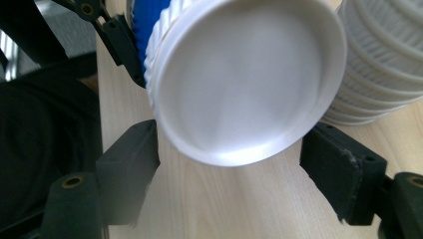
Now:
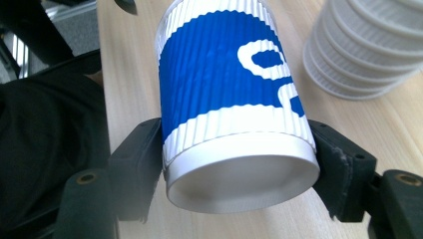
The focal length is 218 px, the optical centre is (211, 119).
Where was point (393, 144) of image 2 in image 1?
hidden
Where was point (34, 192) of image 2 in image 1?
[22, 204]
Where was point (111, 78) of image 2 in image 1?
[107, 90]
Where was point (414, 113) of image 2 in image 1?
[402, 140]
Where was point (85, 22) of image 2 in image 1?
[79, 17]
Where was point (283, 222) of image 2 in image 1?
out of view
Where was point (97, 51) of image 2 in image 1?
[92, 55]
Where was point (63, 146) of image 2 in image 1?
[54, 156]
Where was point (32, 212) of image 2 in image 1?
[19, 225]
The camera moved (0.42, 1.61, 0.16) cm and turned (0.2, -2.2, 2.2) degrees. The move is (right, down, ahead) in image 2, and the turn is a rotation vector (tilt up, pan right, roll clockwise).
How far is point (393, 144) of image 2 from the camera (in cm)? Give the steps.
Same point in image 1: hidden, so can't triangulate
Depth: about 16.0 cm
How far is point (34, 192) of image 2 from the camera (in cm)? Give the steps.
Same point in image 1: (22, 204)
Lens distortion: small
With the camera's turn undone = (22, 204) rotated by (-0.2, 2.2, -2.2) degrees = (39, 209)
Shift in y = 209 - 192 = 17 px
Pixels from centre = 209 - 119 = 90 px
Depth = (focal length * move down - pixels from centre * move ahead) / shift = (218 * 1.61 - 90 * 0.16) / 17 = (350.98 - 14.4) / 17 = 336.58 / 17 = 19.8 cm
